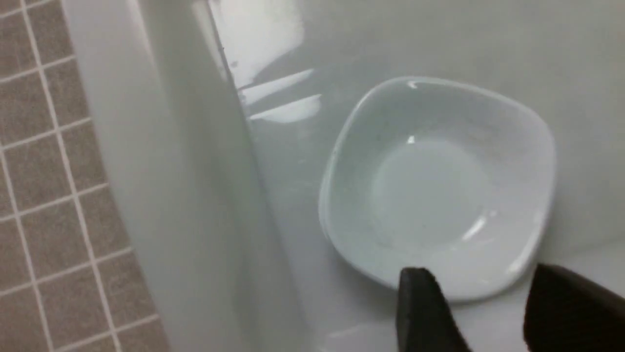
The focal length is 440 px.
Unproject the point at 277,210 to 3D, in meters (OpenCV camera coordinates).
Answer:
(-0.029, 0.017, 0.292)

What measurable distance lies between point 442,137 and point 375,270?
0.315ft

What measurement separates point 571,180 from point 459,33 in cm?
12.3

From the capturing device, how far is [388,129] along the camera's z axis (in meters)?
0.289

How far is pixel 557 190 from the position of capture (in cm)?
29.0

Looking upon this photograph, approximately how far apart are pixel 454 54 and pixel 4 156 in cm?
32.2

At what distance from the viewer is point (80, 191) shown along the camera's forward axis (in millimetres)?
310

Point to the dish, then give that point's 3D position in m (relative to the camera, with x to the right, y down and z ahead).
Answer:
(439, 186), at (0.076, 0.001, 0.286)

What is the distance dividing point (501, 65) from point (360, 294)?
0.591 ft

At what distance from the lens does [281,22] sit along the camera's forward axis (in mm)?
309

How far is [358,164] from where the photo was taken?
0.289 meters

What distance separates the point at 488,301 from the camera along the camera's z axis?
0.925ft

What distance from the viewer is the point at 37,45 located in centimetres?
32.6

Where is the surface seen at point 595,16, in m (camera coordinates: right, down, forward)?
(0.188, -0.115, 0.304)

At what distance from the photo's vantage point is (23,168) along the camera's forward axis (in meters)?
0.312
